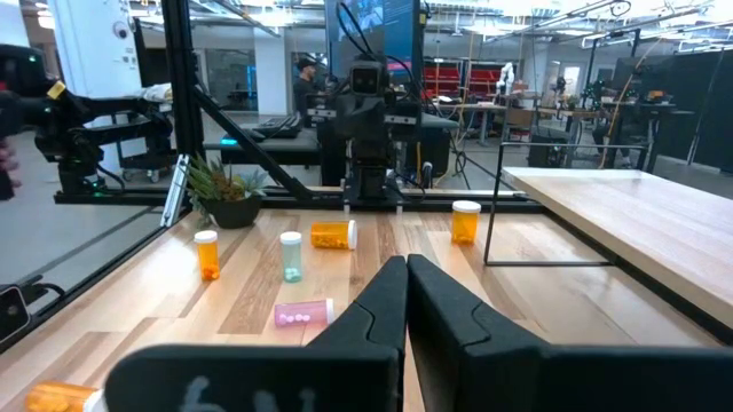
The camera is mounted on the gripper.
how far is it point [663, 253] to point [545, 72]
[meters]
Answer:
4.57 m
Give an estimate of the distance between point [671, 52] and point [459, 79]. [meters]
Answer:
2.30 m
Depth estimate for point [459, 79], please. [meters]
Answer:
3.95 m
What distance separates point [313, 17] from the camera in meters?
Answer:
3.64 m
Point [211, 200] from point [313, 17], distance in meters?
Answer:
3.54 m
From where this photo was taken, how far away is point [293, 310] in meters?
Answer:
0.43 m
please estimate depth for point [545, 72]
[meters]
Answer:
4.19 m
